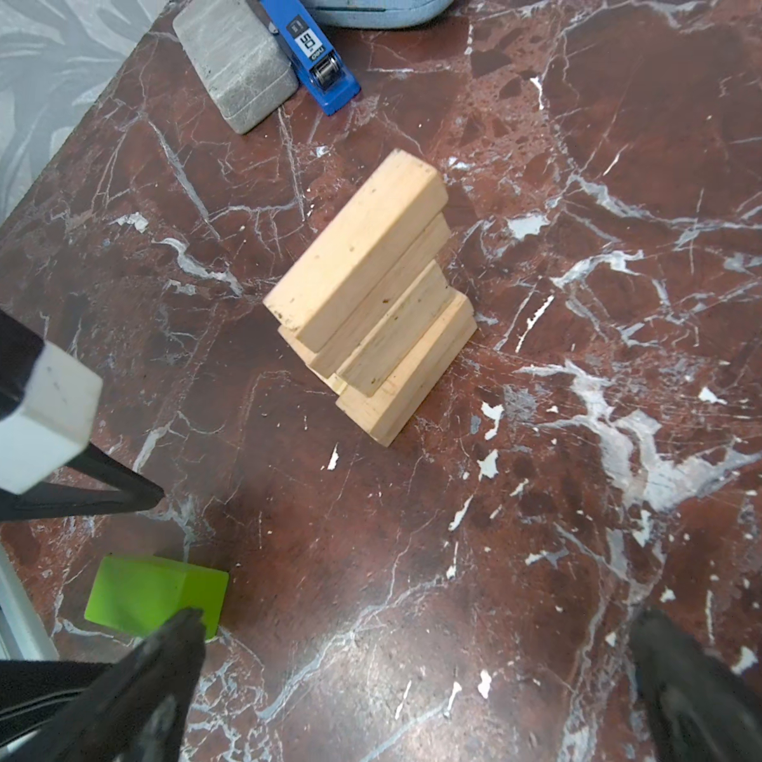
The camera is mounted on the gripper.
Looking at this photo, which side of the green block near x=143, y=588 holds the wood block near x=397, y=202, right or left? Answer in JSON.
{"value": "right"}
If the wood block near x=397, y=202 were pulled directly toward the green block near x=143, y=588, would it move to the left or right in the image? Answer in JSON.
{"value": "left"}
